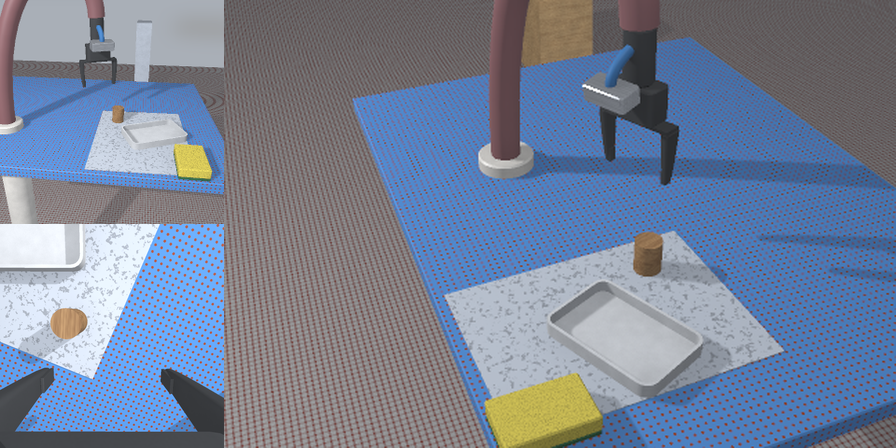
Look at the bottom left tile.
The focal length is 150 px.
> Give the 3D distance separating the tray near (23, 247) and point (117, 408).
28.0cm
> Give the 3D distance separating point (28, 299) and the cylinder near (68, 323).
9.1cm
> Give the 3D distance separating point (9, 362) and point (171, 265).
28.7cm
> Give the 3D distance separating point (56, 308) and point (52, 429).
20.4cm
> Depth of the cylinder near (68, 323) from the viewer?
18.7cm
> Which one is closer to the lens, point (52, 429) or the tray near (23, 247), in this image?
the tray near (23, 247)
